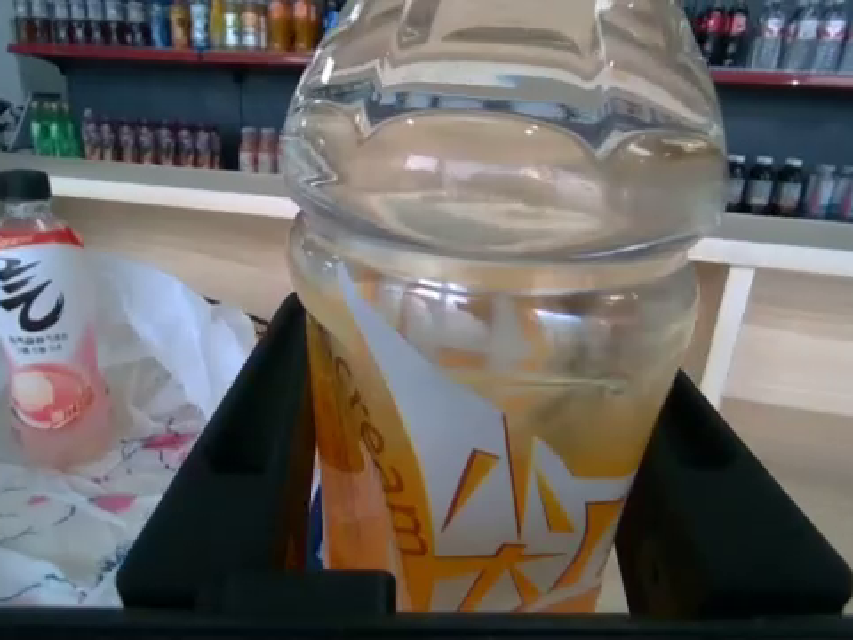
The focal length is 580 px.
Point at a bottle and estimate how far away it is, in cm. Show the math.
Pixel: (32, 267)
Opposite edges: (11, 171), (79, 463)
Size in pixels = √((79 − 11)² + (463 − 171)²) = 300 px
Actual size ≈ 20.9 cm
Depth = focal length × actual size ÷ size in pixels = 580 × 20.9 ÷ 300 = 40.4 cm
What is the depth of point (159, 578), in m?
0.064
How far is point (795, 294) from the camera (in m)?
0.509
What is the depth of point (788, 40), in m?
1.524
